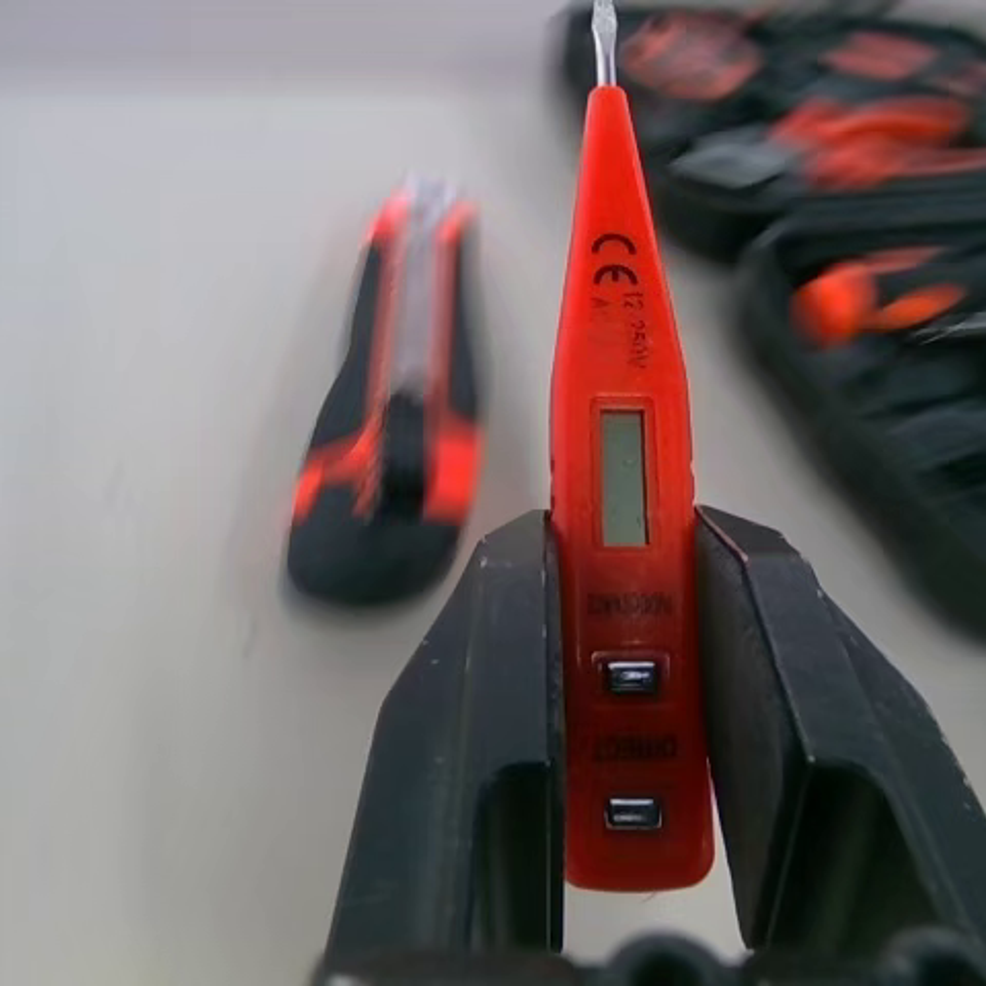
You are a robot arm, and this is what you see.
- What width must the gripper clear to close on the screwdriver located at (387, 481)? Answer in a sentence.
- The span of the screwdriver located at (387, 481) from edge to edge is 3.4 centimetres.
